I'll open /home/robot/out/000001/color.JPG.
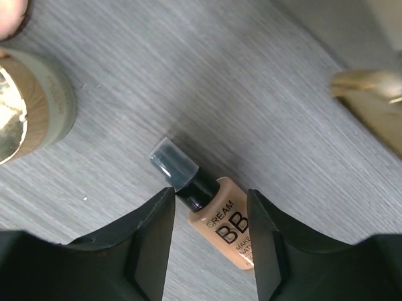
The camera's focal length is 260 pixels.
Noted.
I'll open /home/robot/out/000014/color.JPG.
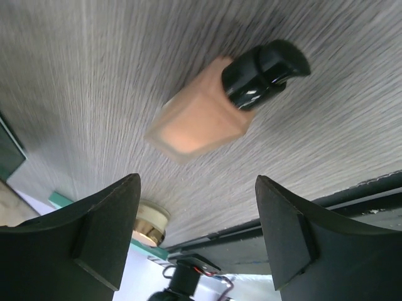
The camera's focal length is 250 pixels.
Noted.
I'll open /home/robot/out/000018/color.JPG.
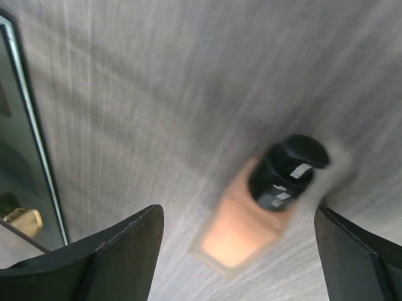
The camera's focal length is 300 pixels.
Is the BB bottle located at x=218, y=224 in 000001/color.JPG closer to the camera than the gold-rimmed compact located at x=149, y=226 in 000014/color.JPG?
yes

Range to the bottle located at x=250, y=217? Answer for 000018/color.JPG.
5 in

